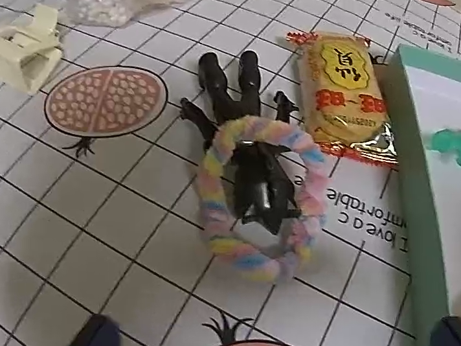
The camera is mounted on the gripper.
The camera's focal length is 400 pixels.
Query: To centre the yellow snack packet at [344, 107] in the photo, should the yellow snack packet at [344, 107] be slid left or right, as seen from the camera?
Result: Left
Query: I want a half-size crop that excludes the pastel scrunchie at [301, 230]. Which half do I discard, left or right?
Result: Right
